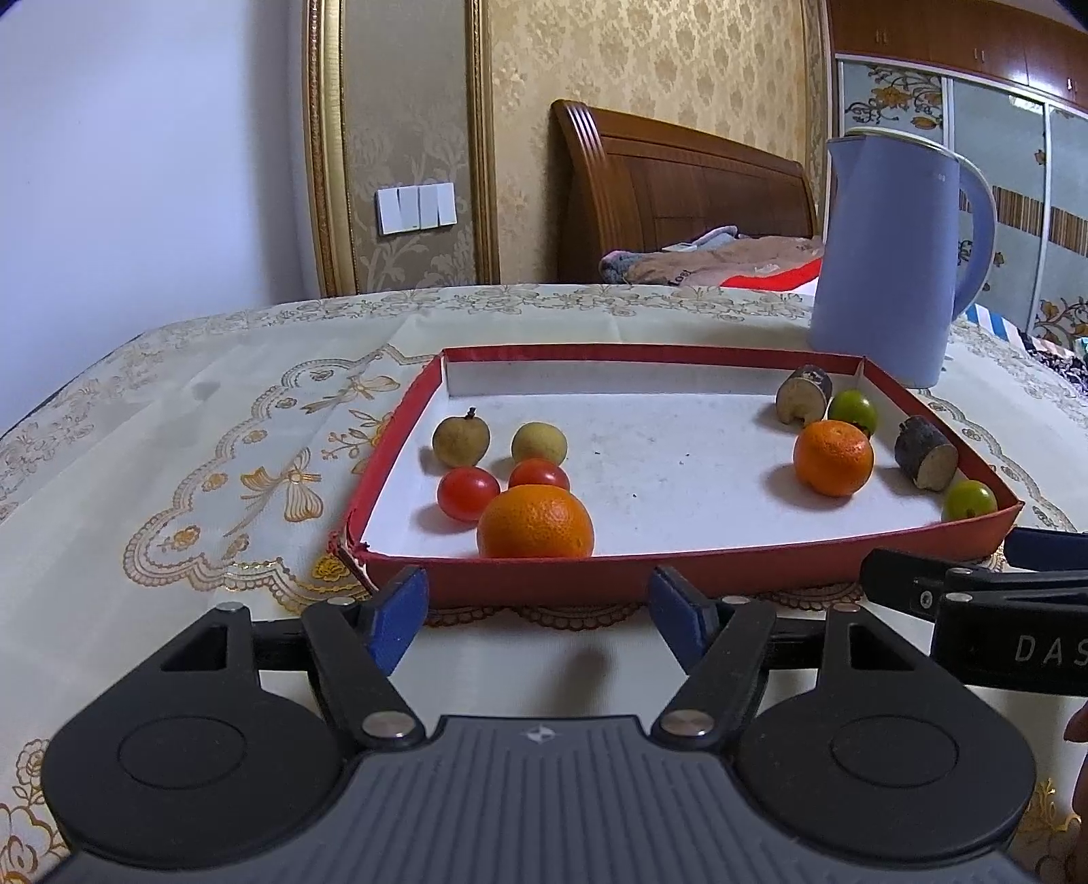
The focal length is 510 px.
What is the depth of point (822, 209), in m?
2.387
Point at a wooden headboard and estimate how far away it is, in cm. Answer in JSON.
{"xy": [651, 185], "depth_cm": 126.4}
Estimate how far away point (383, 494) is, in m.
0.219
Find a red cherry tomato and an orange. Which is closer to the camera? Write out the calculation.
Red cherry tomato: at (466, 489), depth ≈ 22.4 cm
Orange: at (530, 520), depth ≈ 17.3 cm
Depths: 17.3 < 22.4
Closer: orange
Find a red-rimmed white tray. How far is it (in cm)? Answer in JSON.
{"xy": [678, 464], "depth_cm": 26.7}
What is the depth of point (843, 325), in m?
0.395
